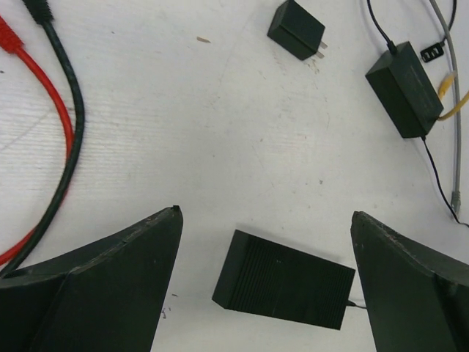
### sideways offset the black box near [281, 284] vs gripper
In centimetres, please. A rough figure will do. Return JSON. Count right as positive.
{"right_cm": 1}

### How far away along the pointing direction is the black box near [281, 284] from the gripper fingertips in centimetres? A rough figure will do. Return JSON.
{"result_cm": 3}

